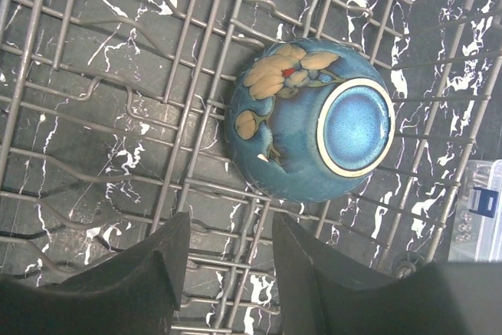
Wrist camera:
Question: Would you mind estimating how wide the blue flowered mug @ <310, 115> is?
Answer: 10.4 centimeters.

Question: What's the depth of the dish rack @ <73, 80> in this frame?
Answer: 21.3 centimeters.

